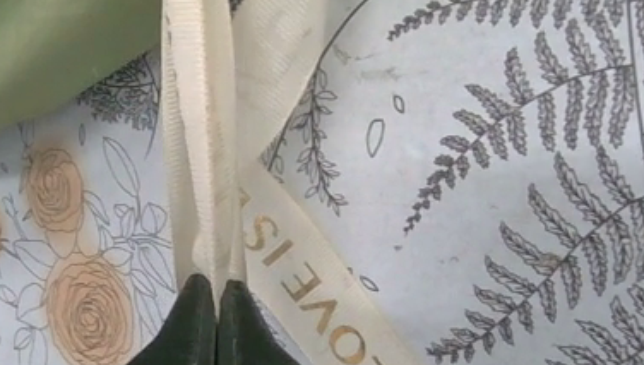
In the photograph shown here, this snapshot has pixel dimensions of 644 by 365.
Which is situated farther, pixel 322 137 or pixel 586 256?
pixel 322 137

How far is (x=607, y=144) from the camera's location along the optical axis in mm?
148

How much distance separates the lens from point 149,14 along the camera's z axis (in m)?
0.175

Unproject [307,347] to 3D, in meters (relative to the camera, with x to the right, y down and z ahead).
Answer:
(-0.004, 0.040, 0.180)

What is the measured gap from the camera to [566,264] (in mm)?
153

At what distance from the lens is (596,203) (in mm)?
149

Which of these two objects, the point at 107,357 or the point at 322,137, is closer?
the point at 322,137

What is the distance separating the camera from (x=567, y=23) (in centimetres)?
15.0

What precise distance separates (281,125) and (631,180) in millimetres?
75

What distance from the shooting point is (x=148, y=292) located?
0.679 feet

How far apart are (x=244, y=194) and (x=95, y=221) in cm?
5.9

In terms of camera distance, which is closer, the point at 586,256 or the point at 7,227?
the point at 586,256

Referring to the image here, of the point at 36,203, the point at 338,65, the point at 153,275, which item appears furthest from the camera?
the point at 36,203

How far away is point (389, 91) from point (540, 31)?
0.111 feet

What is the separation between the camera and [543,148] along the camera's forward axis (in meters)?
0.154

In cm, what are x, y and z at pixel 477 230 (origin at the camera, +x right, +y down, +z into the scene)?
(3.2, 1.0, 16.1)

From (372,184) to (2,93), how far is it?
8.7cm

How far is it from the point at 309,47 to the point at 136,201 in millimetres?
74

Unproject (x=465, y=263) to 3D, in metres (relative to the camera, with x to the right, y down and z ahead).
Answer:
(0.030, 0.017, 0.162)

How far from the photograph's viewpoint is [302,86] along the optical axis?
172 millimetres

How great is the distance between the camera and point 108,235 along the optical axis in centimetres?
21.3

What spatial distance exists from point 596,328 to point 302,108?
8.0 centimetres

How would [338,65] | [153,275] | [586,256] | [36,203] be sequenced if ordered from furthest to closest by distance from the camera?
1. [36,203]
2. [153,275]
3. [338,65]
4. [586,256]
